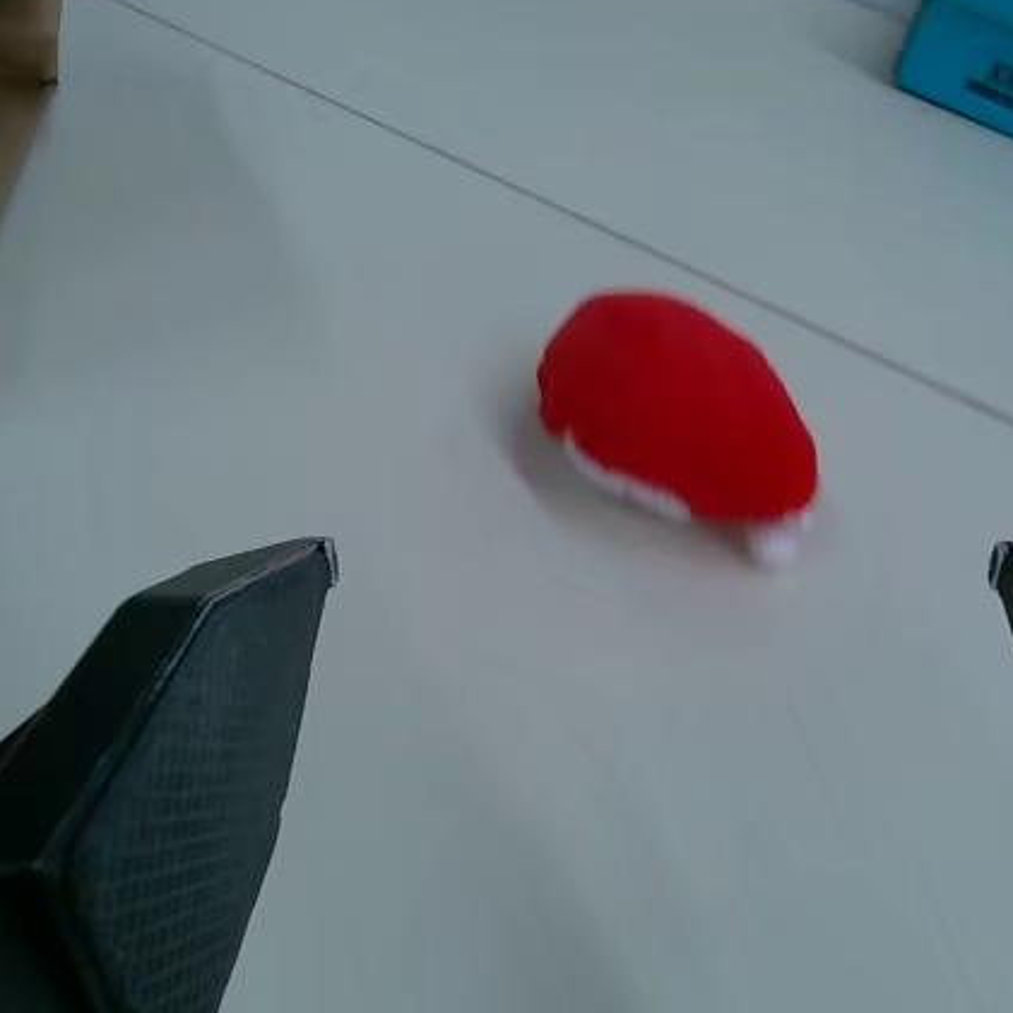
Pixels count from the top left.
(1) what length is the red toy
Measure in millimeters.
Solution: 68 mm or so.
